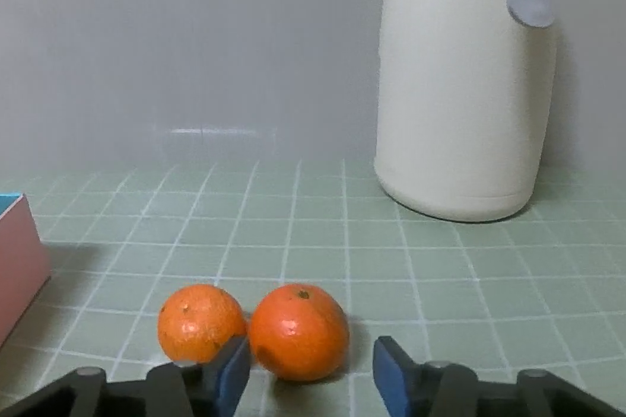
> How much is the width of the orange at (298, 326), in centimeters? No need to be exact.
roughly 4 cm
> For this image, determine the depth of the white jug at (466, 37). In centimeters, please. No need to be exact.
roughly 23 cm
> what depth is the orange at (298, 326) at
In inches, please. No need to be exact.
roughly 7 in
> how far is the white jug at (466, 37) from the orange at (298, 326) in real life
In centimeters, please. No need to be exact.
roughly 19 cm
